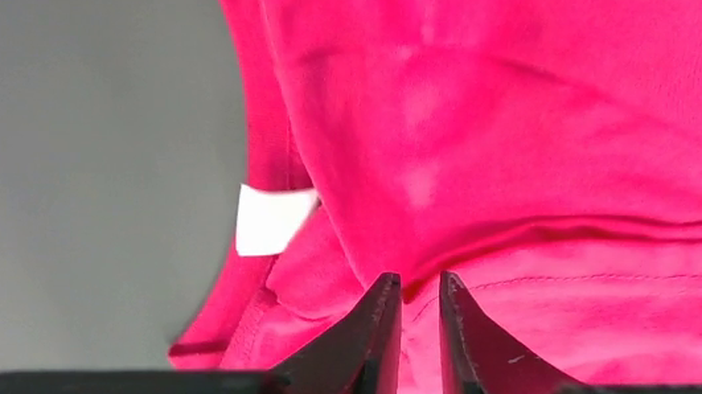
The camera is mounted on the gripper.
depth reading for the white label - 169 mm
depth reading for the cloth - 149 mm
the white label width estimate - 21 mm
